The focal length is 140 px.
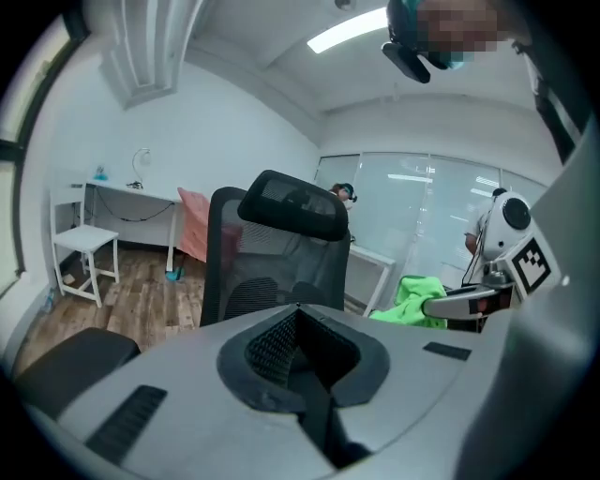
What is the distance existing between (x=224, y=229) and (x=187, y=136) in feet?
6.134

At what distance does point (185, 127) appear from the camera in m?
1.171

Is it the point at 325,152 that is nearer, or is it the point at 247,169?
the point at 247,169

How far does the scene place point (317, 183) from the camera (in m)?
2.895

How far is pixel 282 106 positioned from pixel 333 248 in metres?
2.790

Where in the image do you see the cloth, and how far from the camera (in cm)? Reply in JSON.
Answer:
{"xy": [412, 300], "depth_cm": 16.6}

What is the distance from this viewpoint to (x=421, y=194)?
1591 mm

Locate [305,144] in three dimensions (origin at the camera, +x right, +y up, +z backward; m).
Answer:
(0.130, 1.839, -2.535)

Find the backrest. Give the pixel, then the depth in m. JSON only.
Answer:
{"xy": [281, 235], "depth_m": 0.448}

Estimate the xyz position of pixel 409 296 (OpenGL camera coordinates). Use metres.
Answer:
(0.177, -0.096, -0.183)

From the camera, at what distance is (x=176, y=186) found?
1.338m

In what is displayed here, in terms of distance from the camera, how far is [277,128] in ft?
6.708

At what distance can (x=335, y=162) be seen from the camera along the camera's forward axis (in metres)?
2.631

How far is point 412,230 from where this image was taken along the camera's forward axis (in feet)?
5.428

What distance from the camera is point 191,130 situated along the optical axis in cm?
124.0

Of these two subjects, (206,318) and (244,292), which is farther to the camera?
(244,292)

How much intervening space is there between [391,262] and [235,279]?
153.6 centimetres

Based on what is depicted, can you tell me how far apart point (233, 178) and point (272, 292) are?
1.942m
